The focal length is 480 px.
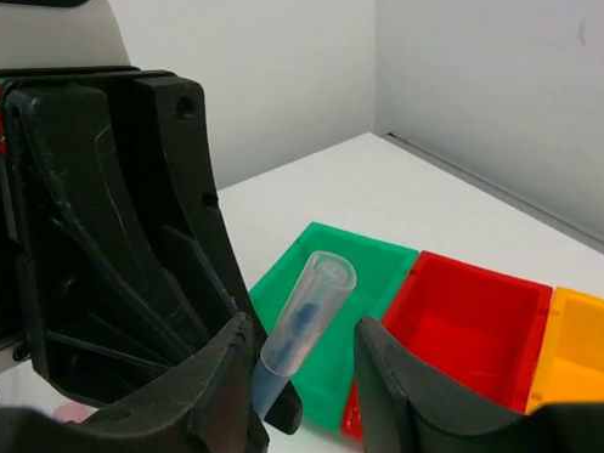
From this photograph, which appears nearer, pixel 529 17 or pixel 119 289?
pixel 119 289

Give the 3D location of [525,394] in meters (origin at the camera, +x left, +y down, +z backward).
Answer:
(-0.154, 0.115, -0.318)

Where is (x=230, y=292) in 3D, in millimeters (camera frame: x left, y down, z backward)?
(24, 22, -159)

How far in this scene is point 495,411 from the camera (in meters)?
0.073

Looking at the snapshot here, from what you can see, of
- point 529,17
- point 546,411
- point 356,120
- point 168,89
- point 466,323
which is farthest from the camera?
point 356,120

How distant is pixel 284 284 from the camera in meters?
0.463

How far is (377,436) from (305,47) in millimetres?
799

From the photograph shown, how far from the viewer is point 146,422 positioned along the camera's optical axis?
6.9 centimetres

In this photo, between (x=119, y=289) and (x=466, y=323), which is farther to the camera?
(x=466, y=323)

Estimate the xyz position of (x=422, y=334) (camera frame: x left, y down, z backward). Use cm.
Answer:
(-11.8, 10.6, -46.3)

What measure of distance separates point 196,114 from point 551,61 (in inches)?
23.29

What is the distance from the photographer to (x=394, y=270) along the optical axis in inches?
18.50

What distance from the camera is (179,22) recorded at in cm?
69.2

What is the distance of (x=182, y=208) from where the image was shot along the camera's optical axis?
15.5 centimetres

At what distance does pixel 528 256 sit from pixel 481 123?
270 mm

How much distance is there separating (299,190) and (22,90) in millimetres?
593

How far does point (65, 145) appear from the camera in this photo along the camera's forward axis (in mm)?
126

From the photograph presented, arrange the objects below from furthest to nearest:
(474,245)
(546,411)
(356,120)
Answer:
(356,120) > (474,245) > (546,411)

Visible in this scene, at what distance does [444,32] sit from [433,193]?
26.3cm

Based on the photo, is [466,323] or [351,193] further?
[351,193]

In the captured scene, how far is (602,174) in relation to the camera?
23.38 inches

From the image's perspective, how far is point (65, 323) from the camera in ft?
0.497

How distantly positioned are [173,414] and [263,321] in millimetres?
375
